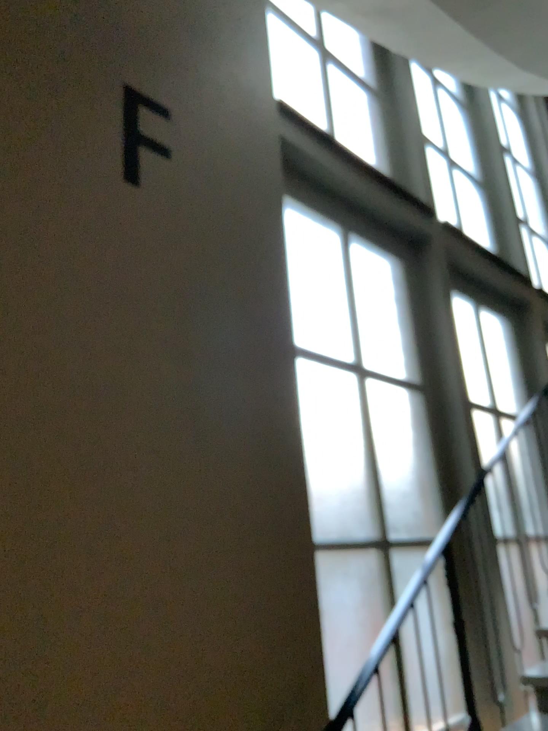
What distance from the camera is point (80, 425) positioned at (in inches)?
66.1

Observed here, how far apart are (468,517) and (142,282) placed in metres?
2.23

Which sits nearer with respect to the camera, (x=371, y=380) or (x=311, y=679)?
(x=311, y=679)

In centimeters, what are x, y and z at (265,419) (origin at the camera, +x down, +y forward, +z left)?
(22, 225, 3)

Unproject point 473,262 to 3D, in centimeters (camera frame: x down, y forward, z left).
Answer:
(-70, 460, -149)

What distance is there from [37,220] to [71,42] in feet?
2.26

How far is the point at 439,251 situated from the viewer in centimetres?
417

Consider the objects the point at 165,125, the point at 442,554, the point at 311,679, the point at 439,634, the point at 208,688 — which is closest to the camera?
the point at 208,688

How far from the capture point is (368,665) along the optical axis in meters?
1.95

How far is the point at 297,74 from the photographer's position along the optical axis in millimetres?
3645

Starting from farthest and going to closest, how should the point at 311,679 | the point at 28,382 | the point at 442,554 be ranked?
the point at 442,554 → the point at 311,679 → the point at 28,382

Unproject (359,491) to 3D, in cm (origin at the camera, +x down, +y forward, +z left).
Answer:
(65, 305, -43)

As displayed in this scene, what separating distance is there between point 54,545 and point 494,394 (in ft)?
12.0

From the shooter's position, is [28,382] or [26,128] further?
[26,128]

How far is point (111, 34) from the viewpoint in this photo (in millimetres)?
2174

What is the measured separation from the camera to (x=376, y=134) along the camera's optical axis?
4.38 meters

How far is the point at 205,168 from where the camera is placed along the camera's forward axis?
2.39 metres

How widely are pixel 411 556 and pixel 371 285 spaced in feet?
5.08

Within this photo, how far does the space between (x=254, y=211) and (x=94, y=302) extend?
0.94m

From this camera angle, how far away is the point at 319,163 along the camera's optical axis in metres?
3.24

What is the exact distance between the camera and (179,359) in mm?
2020

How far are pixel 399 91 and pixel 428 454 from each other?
8.12 feet
